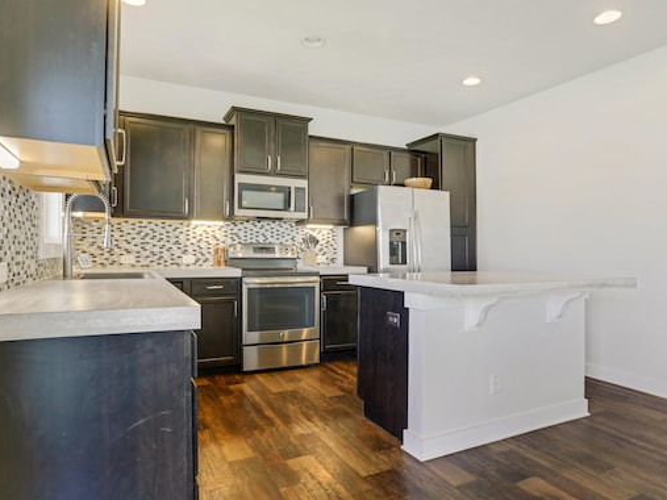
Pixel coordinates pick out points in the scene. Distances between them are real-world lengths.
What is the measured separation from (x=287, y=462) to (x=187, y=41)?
3050 mm

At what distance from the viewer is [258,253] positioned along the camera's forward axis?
13.8 feet

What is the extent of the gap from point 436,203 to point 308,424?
9.45 ft

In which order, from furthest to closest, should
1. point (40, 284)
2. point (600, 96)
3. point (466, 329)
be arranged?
point (600, 96), point (466, 329), point (40, 284)

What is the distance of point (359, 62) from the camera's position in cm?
362

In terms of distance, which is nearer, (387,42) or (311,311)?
(387,42)

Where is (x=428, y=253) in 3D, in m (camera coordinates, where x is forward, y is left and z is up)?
(4.56, -1.02, -0.04)

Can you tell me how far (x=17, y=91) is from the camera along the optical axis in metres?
1.02

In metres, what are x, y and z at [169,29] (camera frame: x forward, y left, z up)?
(3.03, 1.20, 1.61)

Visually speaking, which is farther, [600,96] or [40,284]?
[600,96]

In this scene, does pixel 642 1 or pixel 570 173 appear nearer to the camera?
pixel 642 1

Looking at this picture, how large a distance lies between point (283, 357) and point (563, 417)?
7.48 ft

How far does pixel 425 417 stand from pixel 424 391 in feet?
0.47

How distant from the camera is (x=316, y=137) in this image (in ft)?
14.7

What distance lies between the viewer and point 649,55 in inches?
135

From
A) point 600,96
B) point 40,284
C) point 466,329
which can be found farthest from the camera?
point 600,96

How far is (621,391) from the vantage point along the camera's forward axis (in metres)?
3.41

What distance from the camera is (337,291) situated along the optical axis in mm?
4221

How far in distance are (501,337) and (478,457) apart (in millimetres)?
690

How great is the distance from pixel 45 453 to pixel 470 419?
209cm

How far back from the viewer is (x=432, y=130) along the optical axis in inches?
219

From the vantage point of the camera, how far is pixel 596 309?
149 inches

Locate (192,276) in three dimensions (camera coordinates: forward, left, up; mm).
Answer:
(3572, 1226, -236)
